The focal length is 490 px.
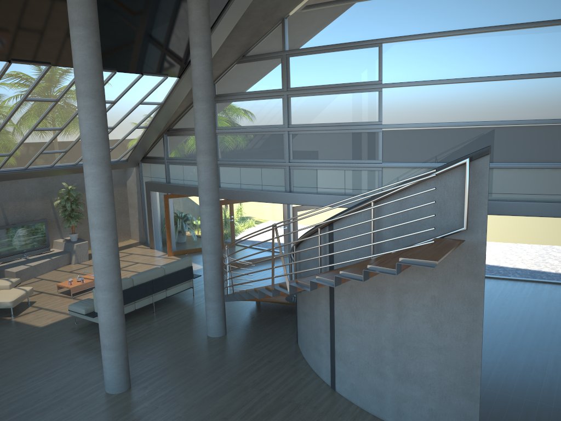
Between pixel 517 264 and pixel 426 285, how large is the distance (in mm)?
8813

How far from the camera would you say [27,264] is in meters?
13.6

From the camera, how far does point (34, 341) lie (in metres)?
9.33

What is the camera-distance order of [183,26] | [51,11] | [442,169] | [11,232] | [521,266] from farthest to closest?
[11,232] > [521,266] > [183,26] > [51,11] > [442,169]

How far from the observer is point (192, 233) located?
1564 cm

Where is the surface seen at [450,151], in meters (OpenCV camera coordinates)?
(3.65, -1.28, 10.47)

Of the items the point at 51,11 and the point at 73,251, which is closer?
the point at 51,11

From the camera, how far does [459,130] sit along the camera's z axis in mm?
10322

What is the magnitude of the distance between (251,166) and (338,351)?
7.10m

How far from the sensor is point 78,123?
39.8 ft

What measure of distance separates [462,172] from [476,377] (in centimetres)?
237

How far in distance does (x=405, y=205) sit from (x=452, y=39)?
5910 mm

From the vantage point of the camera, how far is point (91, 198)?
688 cm

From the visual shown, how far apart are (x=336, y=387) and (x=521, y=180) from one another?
19.5 feet

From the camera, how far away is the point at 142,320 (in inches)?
401

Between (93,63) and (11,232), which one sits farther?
(11,232)

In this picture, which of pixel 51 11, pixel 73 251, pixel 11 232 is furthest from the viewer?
pixel 73 251

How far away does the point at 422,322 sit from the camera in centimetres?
587

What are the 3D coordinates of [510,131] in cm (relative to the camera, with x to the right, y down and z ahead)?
(470, -161, 994)

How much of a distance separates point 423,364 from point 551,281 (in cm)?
755

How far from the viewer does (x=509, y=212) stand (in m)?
9.92

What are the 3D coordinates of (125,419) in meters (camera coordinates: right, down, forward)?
(-2.15, 2.88, 6.71)

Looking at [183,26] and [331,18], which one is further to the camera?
[331,18]
